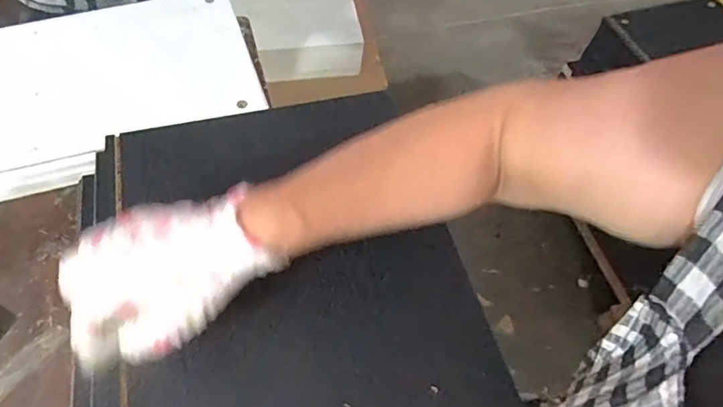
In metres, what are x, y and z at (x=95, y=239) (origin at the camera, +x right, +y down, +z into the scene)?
(-0.181, 0.024, 0.319)

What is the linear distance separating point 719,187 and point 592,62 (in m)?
1.192

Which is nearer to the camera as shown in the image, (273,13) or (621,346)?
(621,346)

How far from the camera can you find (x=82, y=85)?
0.625 meters

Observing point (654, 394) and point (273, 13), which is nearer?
point (654, 394)

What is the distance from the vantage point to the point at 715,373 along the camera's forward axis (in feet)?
0.765

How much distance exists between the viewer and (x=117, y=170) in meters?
0.442

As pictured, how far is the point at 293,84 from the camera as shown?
5.319 feet

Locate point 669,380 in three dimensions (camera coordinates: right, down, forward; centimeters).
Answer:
(13.4, 7.9, 25.4)

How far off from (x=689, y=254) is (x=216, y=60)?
1.888ft

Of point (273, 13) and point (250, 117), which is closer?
point (250, 117)

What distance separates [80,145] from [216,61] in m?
0.210

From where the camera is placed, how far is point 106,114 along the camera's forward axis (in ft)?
2.004

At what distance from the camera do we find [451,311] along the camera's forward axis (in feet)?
1.311

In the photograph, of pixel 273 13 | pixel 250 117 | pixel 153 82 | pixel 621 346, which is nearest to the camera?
pixel 621 346

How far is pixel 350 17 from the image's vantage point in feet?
5.862

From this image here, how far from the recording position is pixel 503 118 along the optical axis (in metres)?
0.361

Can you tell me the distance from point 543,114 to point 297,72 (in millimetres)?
1349

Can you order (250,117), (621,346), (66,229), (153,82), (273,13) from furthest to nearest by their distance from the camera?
(273,13) → (153,82) → (66,229) → (250,117) → (621,346)

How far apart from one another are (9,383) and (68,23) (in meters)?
0.491

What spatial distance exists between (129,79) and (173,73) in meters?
0.058

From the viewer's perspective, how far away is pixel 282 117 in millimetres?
479

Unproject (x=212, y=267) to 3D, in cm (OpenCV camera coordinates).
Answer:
(-9.7, 4.1, 31.4)
